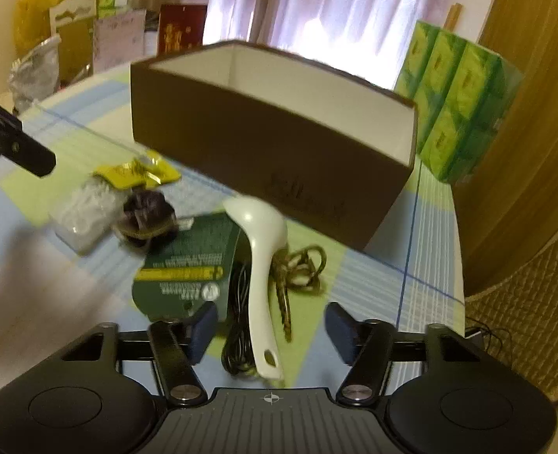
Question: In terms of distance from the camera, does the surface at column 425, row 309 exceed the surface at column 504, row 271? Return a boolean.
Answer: False

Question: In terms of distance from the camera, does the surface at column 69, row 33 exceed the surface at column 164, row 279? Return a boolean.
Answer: True

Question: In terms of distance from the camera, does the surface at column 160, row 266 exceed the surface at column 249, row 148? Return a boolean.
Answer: False

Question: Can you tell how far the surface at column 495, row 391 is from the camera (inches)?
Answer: 1.8 in.

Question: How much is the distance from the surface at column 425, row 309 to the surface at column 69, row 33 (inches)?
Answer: 59.5 in.

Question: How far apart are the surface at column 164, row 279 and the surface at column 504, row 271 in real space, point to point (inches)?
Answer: 38.2 in.

